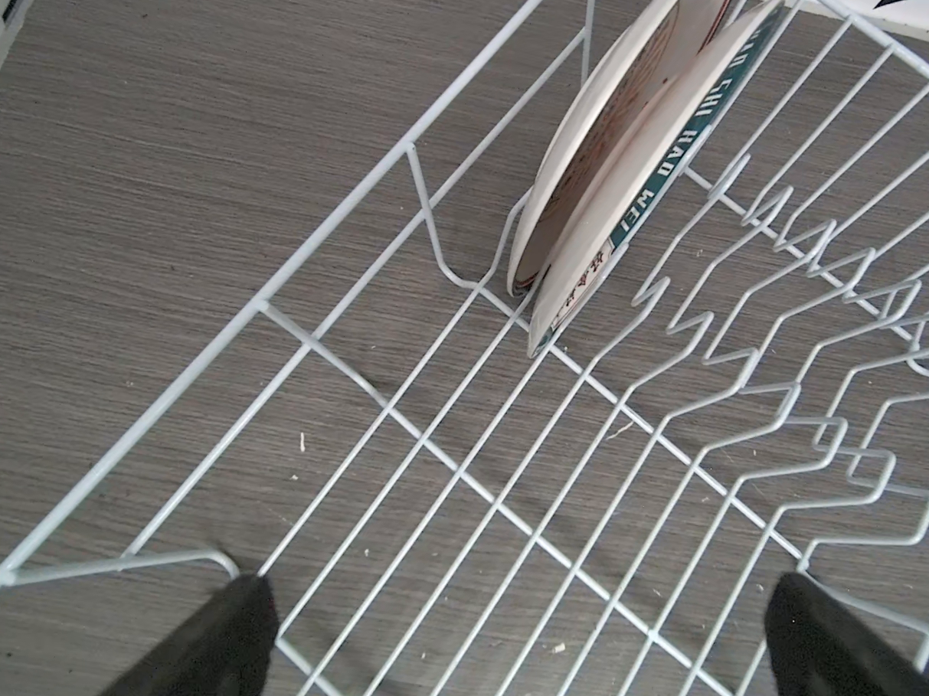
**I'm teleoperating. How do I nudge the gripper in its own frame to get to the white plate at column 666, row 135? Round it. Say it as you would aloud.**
Five centimetres right; six centimetres up; eleven centimetres forward.

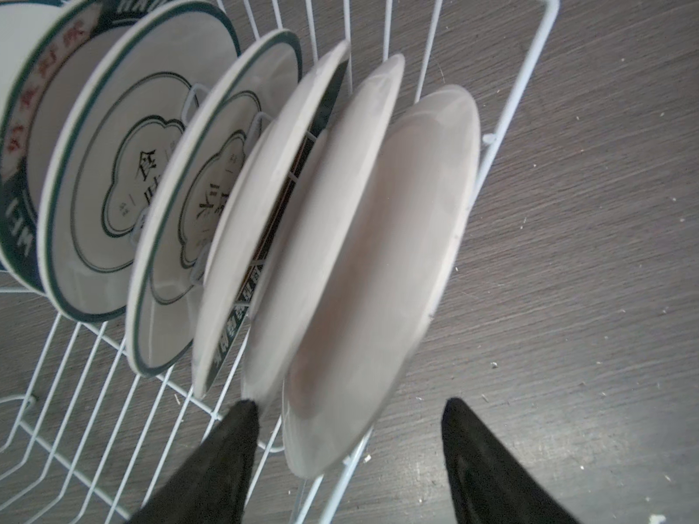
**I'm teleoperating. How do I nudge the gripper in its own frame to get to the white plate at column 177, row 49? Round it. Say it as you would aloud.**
Eight centimetres left; eleven centimetres up; eleven centimetres forward.

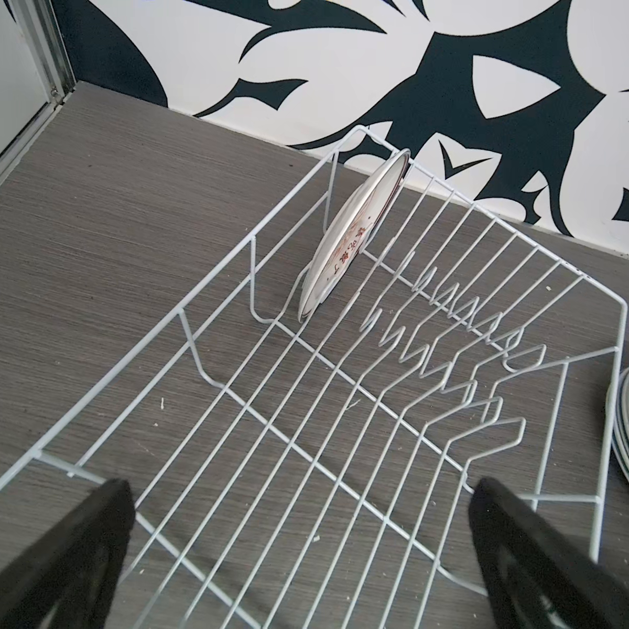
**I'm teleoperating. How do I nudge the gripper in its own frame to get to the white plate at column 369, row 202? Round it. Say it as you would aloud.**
Six centimetres right; three centimetres up; twenty-one centimetres forward.

